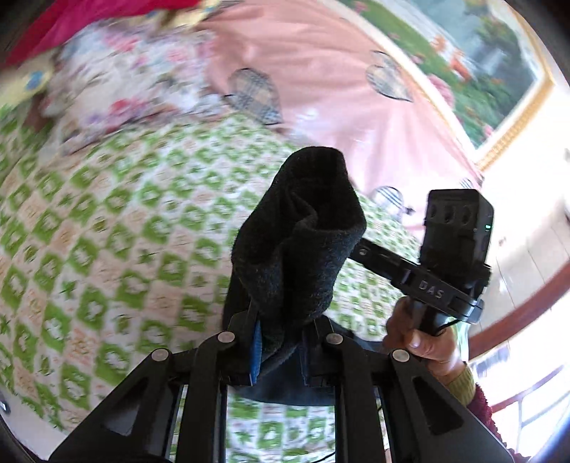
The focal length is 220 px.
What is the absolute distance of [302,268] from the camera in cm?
8.1

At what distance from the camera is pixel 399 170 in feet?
2.048

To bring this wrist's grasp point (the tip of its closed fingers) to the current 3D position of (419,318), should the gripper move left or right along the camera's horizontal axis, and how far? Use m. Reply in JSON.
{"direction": "right", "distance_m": 0.127}

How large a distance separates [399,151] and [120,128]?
732mm

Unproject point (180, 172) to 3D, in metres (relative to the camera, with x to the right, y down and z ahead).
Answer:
(-0.176, -0.117, 0.344)

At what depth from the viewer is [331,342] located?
77mm

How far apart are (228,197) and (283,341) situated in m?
0.323

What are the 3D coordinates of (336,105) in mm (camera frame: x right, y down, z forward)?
(148, -355, 490)

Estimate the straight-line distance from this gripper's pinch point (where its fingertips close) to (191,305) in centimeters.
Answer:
16.9

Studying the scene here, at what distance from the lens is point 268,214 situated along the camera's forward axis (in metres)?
0.086

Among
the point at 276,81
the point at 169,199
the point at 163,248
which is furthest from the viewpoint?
the point at 276,81

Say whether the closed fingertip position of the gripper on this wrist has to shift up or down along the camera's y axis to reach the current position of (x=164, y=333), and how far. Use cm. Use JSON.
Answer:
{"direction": "down", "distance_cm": 7.2}

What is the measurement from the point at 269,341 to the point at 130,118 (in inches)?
17.34

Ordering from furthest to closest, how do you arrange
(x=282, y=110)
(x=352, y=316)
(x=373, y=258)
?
(x=282, y=110) → (x=352, y=316) → (x=373, y=258)

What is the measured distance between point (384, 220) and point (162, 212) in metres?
0.658

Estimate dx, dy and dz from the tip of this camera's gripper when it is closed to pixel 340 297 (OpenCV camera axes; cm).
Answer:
(12.1, 8.4, 29.4)

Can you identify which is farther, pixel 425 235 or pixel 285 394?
pixel 285 394

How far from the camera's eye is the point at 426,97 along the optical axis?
494 millimetres

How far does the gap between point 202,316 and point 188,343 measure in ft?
0.132

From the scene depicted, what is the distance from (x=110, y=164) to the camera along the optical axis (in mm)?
248

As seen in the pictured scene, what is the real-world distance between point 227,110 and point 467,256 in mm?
587

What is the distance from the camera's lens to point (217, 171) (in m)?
0.397

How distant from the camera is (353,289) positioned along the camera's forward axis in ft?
1.545

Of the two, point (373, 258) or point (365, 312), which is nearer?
point (373, 258)

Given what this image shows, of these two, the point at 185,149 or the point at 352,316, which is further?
the point at 352,316

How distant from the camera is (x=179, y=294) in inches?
9.74

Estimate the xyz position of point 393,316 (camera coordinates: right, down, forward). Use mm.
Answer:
(113, 77, 188)
